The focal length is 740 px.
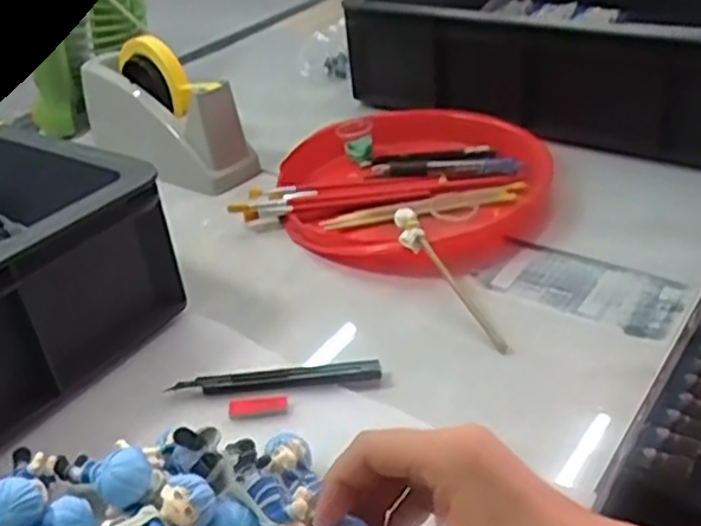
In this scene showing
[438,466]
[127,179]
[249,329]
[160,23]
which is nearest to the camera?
[438,466]

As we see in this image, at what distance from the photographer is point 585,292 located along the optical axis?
555mm

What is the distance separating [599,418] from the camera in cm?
44.1

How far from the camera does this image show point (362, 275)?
0.60 metres

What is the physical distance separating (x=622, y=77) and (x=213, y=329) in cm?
48.0

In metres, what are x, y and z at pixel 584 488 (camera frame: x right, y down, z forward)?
(0.126, 0.121, 0.399)

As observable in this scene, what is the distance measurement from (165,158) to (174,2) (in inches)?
38.96

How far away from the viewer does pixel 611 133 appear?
0.77m

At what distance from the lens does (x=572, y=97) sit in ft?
2.59

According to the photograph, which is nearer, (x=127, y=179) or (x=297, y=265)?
(x=127, y=179)

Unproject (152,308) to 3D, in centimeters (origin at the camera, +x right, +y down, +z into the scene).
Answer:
(-15.1, 3.5, 56.6)

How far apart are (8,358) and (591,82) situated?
1.986 ft

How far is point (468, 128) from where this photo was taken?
0.77 m

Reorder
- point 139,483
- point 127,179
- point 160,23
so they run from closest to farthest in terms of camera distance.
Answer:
point 139,483 → point 127,179 → point 160,23

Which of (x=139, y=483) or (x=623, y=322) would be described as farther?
(x=623, y=322)

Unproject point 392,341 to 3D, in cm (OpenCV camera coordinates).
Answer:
(2.9, 5.5, 51.6)

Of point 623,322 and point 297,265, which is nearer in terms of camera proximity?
point 623,322

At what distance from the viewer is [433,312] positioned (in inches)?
21.66

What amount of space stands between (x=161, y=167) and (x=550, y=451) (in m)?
0.53

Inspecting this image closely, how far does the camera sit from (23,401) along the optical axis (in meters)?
0.49

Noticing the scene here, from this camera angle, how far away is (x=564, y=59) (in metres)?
0.78

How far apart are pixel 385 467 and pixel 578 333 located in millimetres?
267

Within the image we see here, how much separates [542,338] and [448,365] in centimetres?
7.1
